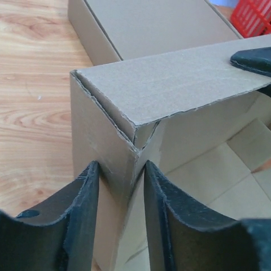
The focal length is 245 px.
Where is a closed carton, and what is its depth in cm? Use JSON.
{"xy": [150, 22], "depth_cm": 37.4}
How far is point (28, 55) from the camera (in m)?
0.353
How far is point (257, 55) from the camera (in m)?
0.147
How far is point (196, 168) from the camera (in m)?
0.327
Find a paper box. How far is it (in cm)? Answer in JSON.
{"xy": [167, 84], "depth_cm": 13.1}
